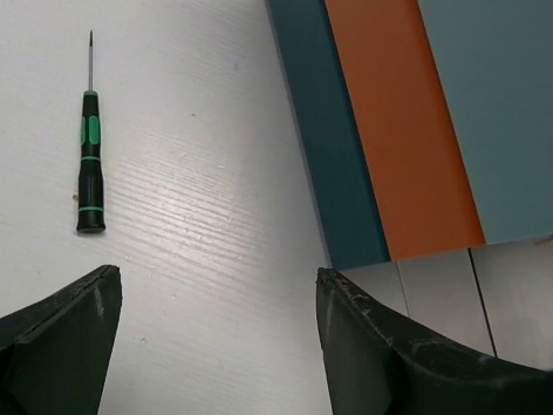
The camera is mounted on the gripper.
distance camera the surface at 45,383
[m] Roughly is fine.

I'd estimate 0.09 m.

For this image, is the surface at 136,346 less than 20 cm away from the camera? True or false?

False.

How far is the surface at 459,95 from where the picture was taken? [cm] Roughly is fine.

The depth is 19 cm.

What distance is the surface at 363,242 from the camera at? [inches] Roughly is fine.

The depth is 11 in.

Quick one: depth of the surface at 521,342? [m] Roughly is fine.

It's about 0.37 m away.

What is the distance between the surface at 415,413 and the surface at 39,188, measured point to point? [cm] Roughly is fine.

Roughly 29 cm in a straight line.

